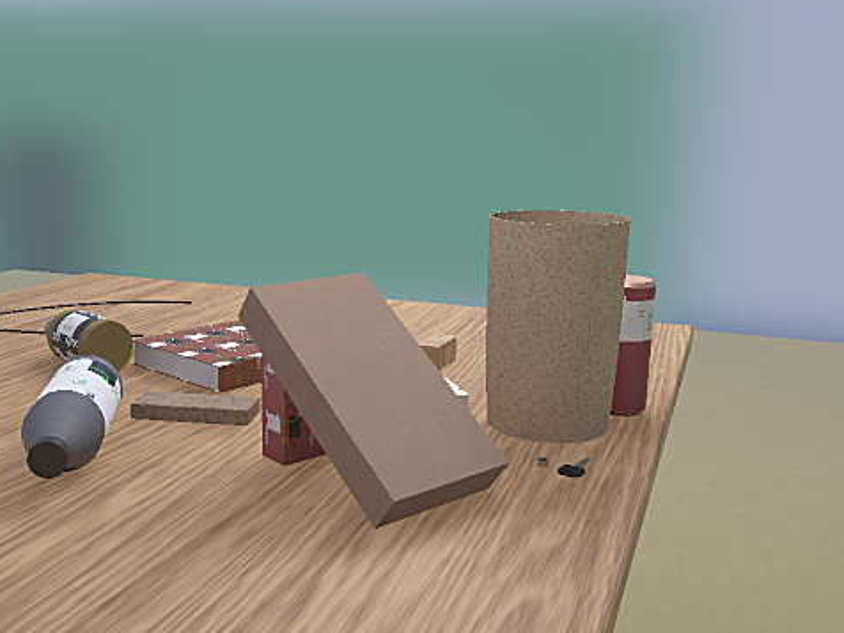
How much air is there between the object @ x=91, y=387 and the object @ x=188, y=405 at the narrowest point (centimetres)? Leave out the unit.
1.0
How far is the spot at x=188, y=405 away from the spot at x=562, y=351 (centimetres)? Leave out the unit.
35.4
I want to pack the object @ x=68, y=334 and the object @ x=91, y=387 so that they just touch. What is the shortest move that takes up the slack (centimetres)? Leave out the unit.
14.5
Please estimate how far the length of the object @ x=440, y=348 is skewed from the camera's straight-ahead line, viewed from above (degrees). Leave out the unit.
21
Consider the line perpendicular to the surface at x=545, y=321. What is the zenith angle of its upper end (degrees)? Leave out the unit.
89
